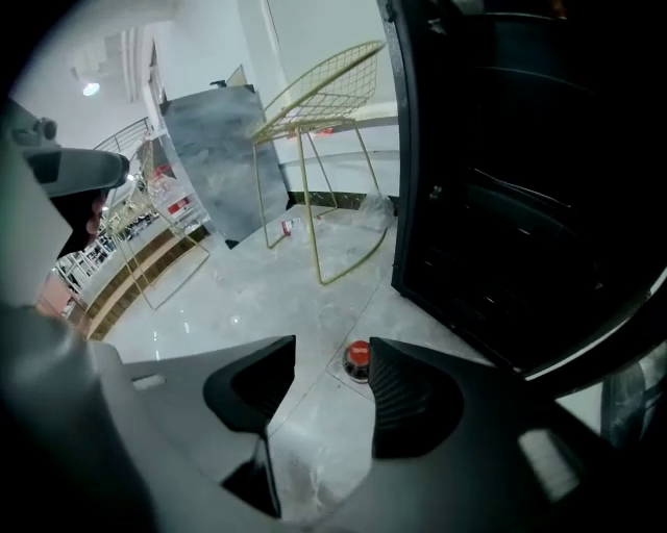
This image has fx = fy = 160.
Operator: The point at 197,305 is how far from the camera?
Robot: The depth is 521 millimetres.
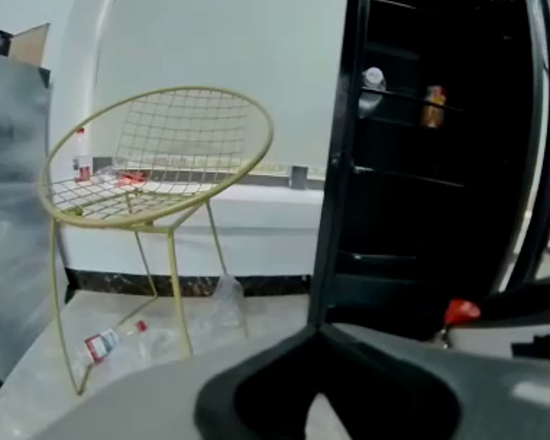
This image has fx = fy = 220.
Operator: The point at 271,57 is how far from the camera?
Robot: The depth is 774 millimetres.
